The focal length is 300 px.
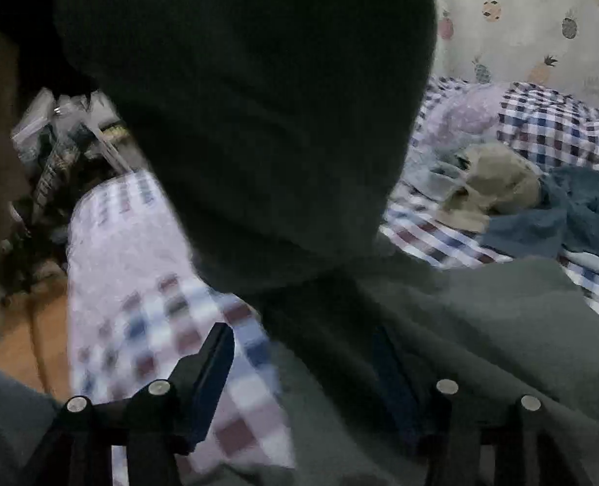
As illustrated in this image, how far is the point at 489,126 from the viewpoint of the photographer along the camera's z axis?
63.1 centimetres

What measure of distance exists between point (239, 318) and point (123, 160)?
1.34m

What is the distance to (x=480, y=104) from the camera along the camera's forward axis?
64.6 centimetres

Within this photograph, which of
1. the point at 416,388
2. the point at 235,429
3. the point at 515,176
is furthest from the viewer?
the point at 515,176

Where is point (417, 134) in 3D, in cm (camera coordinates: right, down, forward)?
(34.3, -32.1, 79.4)

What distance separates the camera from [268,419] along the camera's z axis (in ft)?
0.56

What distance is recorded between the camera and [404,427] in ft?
0.21

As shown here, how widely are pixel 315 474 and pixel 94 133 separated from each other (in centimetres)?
149.3

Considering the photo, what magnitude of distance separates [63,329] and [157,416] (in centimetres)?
122.4

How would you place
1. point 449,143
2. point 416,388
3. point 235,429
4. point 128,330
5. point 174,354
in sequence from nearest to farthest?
1. point 416,388
2. point 235,429
3. point 174,354
4. point 128,330
5. point 449,143

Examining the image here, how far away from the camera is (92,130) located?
3.531ft

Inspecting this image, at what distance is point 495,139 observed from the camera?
24.78 inches

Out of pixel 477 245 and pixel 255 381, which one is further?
pixel 477 245

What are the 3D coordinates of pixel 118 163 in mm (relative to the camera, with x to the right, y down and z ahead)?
(-855, -383, 1202)

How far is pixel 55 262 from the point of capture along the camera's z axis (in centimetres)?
107.6

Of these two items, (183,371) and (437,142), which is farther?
(437,142)

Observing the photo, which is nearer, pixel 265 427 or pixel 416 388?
pixel 416 388

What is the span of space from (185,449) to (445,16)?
1.56 m

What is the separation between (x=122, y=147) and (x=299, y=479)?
1.57 m

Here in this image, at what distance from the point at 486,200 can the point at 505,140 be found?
38.3cm

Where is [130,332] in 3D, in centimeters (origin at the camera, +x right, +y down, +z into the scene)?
(-16.7, 8.6, 25.4)

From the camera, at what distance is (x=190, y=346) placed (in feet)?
0.75

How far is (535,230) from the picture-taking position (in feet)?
1.06
